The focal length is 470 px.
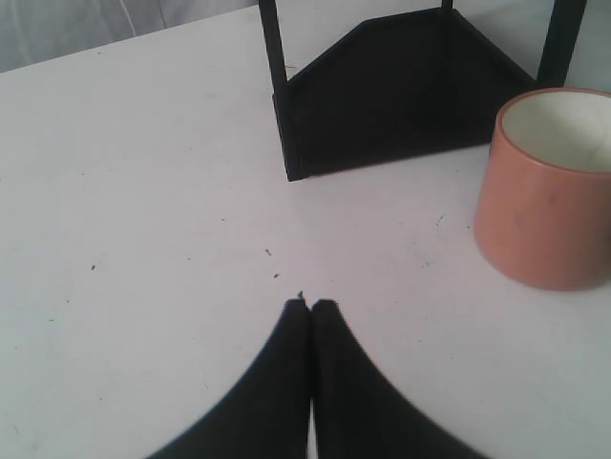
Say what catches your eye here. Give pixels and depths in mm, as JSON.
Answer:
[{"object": "mug", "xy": [547, 191], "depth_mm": 230}]

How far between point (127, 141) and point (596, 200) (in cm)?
40.2

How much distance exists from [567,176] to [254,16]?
1.870 feet

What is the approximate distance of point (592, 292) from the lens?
274 mm

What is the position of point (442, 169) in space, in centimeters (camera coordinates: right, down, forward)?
(11.1, -3.1, 37.6)

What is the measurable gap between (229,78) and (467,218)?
33.2 cm

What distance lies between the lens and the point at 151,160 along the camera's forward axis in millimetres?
439

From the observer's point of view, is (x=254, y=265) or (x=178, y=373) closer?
(x=178, y=373)

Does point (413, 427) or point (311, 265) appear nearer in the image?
point (413, 427)

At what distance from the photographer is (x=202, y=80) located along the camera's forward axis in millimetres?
548

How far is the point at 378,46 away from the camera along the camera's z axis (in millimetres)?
527

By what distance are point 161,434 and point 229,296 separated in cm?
8.9

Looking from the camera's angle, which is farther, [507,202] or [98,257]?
[98,257]

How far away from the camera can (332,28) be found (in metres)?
0.60

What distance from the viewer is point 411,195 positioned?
357 mm

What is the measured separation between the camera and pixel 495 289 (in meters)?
0.28

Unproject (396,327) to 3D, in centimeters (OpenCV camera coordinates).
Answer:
(5.3, 6.8, 27.1)

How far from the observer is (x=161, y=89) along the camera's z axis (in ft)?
1.79
